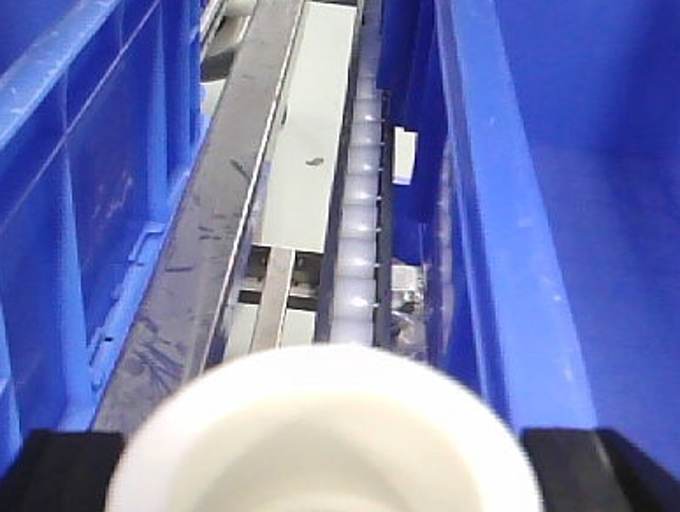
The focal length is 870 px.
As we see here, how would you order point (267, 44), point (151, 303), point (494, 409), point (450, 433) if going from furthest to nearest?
point (267, 44)
point (151, 303)
point (494, 409)
point (450, 433)

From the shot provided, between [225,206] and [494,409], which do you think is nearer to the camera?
[494,409]

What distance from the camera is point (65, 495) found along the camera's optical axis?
0.09 m

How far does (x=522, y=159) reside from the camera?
22.5 cm

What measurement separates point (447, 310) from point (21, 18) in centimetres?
38.8

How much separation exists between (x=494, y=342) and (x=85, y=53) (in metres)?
0.18

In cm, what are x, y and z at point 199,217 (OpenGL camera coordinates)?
(-7.1, 2.0, -43.6)

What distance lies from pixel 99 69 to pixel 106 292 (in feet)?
0.49

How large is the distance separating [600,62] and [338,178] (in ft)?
0.56

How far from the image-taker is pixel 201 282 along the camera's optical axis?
392 millimetres

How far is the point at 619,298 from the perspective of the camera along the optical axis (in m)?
0.45

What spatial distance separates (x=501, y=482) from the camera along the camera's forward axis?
0.09 meters

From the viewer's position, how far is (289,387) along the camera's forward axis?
0.10m

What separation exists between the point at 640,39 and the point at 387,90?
0.17m

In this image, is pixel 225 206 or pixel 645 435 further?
pixel 225 206

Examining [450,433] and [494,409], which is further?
[494,409]

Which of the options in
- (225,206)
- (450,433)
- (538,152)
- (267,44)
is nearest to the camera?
(450,433)

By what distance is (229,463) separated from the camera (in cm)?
9.7

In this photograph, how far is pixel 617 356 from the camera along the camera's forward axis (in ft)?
1.38

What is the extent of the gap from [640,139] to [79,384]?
0.37 metres

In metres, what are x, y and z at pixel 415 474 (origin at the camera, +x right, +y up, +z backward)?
(0.009, -0.025, -0.099)

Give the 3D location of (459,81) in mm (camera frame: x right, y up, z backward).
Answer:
(36, 53, -264)

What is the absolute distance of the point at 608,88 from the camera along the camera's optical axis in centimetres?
52.7
